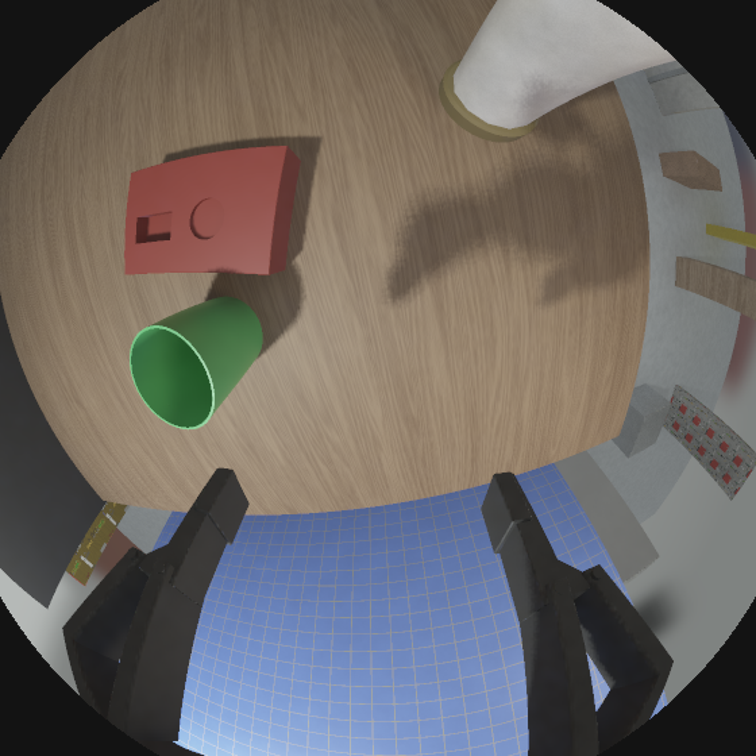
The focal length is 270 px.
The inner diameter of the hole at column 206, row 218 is 3 centimetres.
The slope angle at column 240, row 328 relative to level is 88°.
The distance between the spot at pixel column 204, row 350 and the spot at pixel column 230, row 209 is 10 centimetres.
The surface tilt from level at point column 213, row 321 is 89°.
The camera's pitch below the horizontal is 63°.
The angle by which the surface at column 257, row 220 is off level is 0°.
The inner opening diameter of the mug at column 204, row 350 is 8 centimetres.
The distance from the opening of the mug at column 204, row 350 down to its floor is 9 centimetres.
